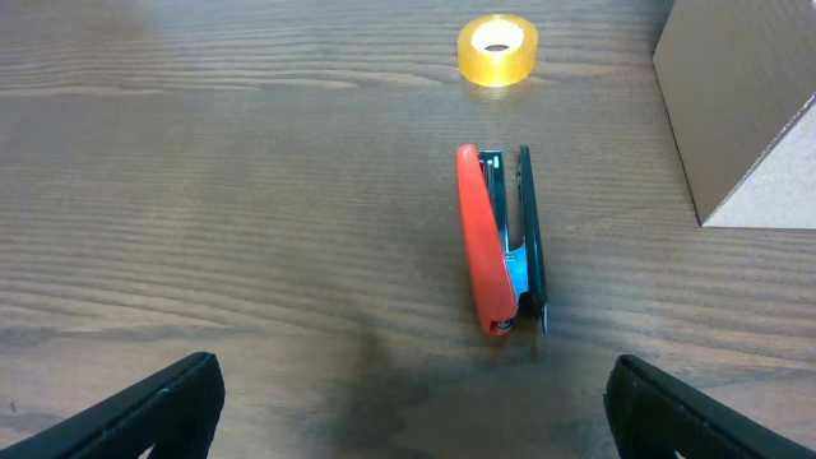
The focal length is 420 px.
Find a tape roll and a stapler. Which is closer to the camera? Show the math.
Tape roll: at (500, 36), depth ≈ 27.6 cm
Stapler: at (508, 282), depth ≈ 17.8 cm
Compare the depths: 17.8 < 27.6
Closer: stapler
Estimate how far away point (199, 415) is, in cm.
9.3
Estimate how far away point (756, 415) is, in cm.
16.0
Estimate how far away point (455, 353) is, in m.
0.188
